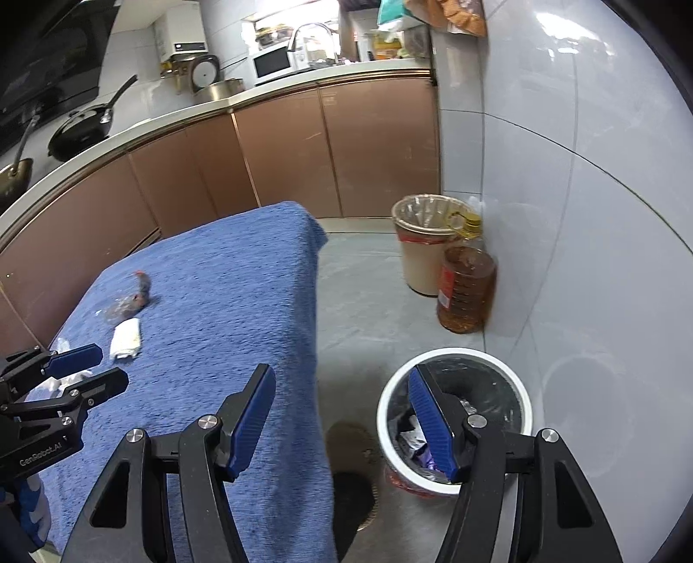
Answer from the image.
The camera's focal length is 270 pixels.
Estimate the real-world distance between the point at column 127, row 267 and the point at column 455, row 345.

Best guess: 89.4 cm.

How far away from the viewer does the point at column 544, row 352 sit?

Looks like 31.7 cm.

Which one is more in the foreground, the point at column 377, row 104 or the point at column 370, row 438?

It looks like the point at column 370, row 438 is nearer.

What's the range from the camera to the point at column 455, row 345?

Depth: 74.0 cm.

